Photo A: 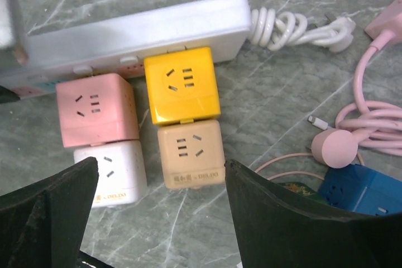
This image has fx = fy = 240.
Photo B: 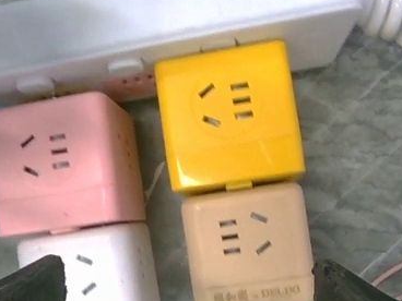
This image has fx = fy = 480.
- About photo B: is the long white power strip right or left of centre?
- left
